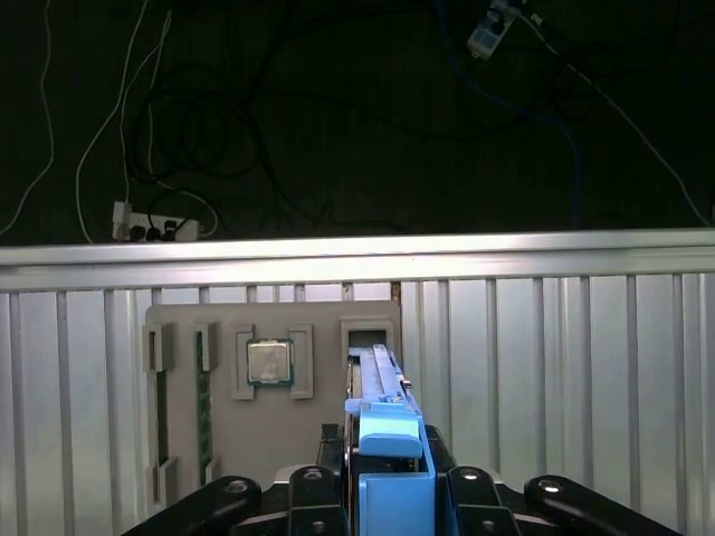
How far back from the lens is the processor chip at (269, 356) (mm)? 346 mm
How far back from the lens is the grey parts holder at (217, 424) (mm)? 358 mm
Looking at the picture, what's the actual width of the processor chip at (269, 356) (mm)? 34 mm
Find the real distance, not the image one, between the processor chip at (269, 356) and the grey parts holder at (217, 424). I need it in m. 0.075 m
